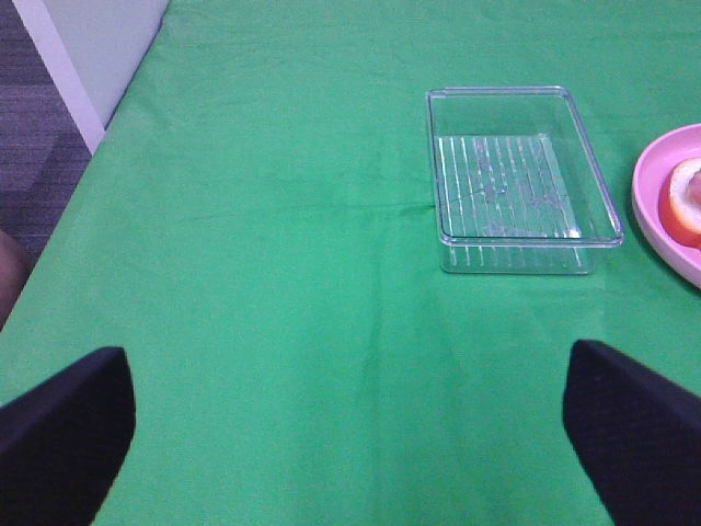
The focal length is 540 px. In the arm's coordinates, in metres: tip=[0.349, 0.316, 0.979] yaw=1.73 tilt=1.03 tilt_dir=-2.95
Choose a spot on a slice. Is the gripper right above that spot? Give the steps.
Slice: pixel (680, 194)
Spot straight below the gripper: below the picture
Offset right in the picture ~ 0.274 m
Offset up in the picture ~ 0.263 m
Picture right, in the arm's axes = (cos(yaw), sin(yaw)) = (cos(1.73), sin(1.73)) = (-0.159, 0.987)
Picture up, in the arm's axes = (-sin(yaw), cos(yaw)) = (-0.987, -0.159)
Move = offset right * picture right + offset up * picture up = 0.274 * (-0.159, 0.987) + 0.263 * (-0.987, -0.159) = (-0.303, 0.229) m
New position = tip + move = (0.349, 0.316) + (-0.303, 0.229) = (0.046, 0.545) m
Length of the move = sqrt((-0.303)**2 + 0.229**2) = 0.380 m
Lined up (within 0.02 m)? 0.380 >= 0.02, so no
